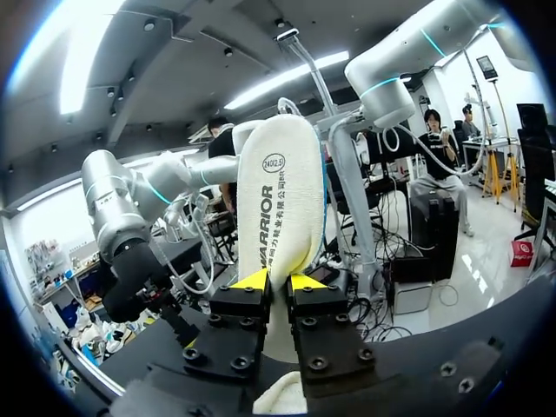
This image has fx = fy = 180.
Work out how far the spot at column 254, row 258 is from the camera's viewpoint. [meters] Answer in a sentence.
=> The depth is 0.13m.
Find the distance between the spot at column 250, row 232 and the camera. [meters] Tell me briefly.
=> Close to 0.13m.
What's the distance from my viewpoint to the spot at column 218, row 109, in meters? Tell me briefly.
=> 4.27m or so.
which of the spot at column 348, row 91 and the spot at column 373, row 213 does the camera see from farther away
Tell me briefly.
=> Probably the spot at column 348, row 91.
The spot at column 214, row 113 is how far from the camera, in meters? Tell me briefly.
=> 4.41m from the camera.
